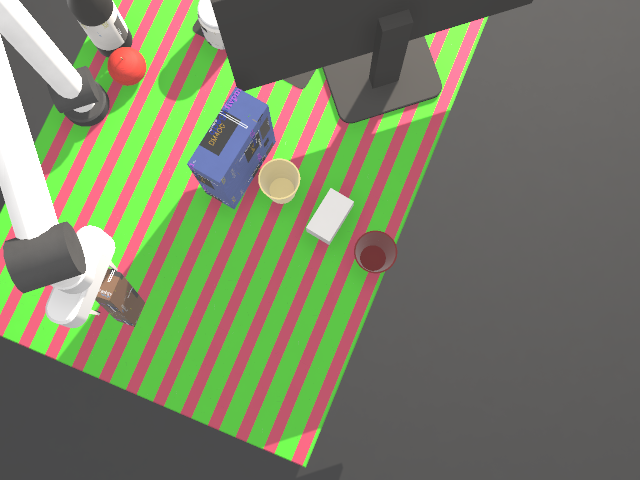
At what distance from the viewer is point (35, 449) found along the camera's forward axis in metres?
2.237

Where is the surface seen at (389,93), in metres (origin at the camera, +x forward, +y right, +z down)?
(1.584, 0.140, -0.296)

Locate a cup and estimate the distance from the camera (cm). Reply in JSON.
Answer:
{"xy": [375, 252], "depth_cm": 153.8}

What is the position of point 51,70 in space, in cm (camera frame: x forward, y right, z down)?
(134.8, -46.2, -29.2)

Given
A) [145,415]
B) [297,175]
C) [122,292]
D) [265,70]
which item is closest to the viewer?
[122,292]

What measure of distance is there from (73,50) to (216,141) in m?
1.306

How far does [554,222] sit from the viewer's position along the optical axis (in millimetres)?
2340

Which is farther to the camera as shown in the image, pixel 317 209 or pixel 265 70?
pixel 317 209

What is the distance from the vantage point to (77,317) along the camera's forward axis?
1091 millimetres

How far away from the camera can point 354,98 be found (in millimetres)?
1582

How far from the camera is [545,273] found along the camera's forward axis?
231.5cm

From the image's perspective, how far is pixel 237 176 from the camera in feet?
4.697

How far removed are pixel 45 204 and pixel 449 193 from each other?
1.567 meters

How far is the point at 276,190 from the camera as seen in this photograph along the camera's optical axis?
1.559 meters

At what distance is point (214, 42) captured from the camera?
1.577m

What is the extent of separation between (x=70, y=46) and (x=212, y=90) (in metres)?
1.051

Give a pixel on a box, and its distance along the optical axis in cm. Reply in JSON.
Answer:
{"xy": [120, 298], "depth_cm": 126.3}

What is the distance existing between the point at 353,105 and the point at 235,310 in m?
0.473
